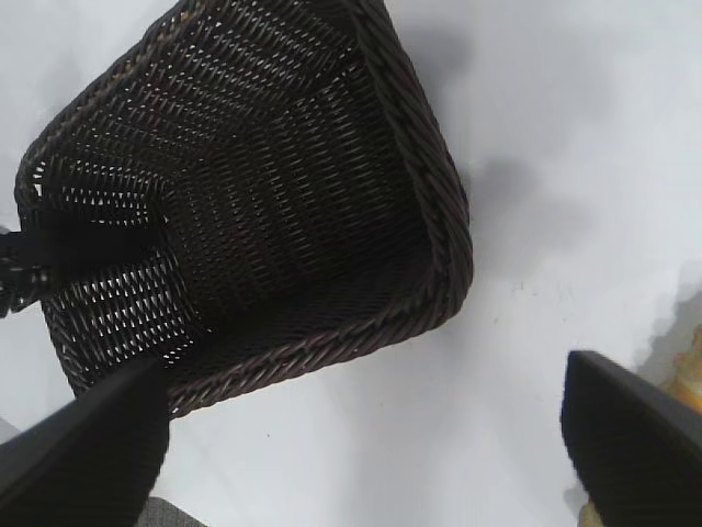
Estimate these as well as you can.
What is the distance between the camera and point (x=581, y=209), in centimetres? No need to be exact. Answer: About 30 centimetres from the camera.
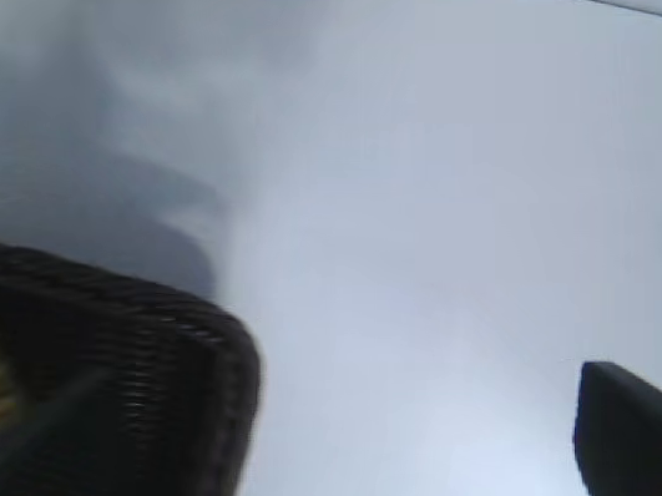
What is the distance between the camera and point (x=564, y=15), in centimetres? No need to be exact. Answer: About 41 centimetres from the camera.
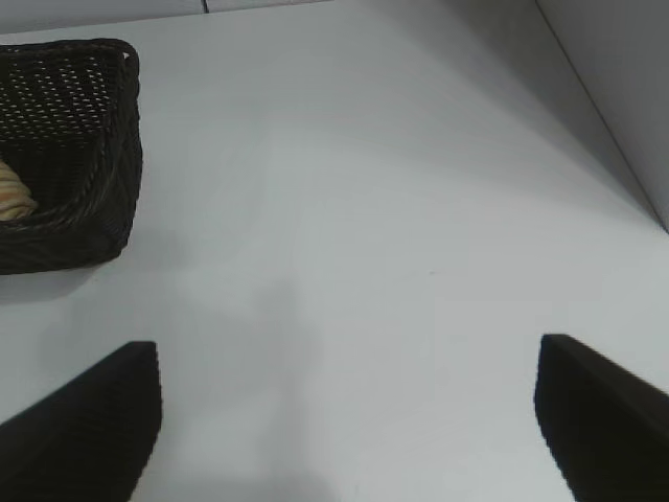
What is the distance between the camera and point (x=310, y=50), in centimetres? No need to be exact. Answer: About 62 centimetres from the camera.
